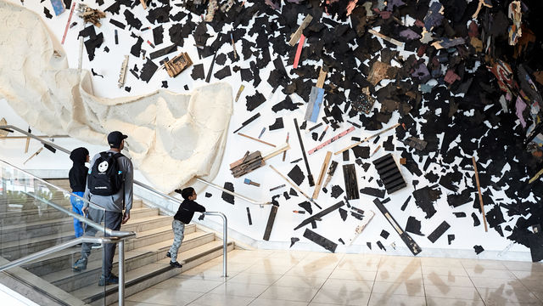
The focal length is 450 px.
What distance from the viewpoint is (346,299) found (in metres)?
4.08

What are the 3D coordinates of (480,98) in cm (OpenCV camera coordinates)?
(261, -68, 568)

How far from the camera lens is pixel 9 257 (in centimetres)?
332

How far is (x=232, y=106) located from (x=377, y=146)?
215 centimetres

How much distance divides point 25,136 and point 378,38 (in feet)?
18.1

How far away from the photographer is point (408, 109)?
591 cm

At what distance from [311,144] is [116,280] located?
3289mm

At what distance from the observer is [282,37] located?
6445 millimetres

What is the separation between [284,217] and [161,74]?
286 centimetres

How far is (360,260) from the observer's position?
18.7ft

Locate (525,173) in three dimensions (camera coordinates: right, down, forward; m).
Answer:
(3.12, 0.26, 5.59)

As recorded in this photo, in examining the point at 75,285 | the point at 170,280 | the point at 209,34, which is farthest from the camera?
the point at 209,34

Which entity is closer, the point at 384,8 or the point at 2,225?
the point at 2,225

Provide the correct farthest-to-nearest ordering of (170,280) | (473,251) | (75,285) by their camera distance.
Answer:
(473,251), (170,280), (75,285)

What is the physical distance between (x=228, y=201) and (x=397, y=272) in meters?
2.61

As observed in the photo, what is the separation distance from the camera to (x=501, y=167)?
5656 millimetres

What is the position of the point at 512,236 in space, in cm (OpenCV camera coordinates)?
(297, 103, 561)

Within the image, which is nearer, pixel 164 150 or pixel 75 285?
pixel 75 285

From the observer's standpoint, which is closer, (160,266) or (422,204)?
(160,266)

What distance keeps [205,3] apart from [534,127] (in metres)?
4.75

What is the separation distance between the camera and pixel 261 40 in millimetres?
6520

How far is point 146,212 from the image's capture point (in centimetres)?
644

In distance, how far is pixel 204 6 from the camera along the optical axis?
682 centimetres
